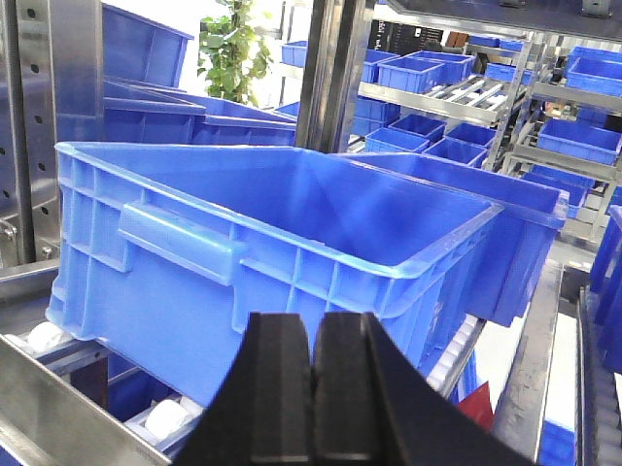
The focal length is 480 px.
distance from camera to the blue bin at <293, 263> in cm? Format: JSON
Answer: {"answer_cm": 31.0}
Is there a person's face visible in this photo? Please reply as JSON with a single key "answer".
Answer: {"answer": "no"}
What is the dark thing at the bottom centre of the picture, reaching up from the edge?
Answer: The gripper's dark fingers
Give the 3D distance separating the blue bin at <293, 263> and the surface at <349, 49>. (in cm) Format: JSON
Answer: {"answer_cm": 77.6}
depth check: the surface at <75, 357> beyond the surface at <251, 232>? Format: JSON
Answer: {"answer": true}
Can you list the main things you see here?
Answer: Blue plastic bins, metal racks, a leafy plant, dark gripper fingers
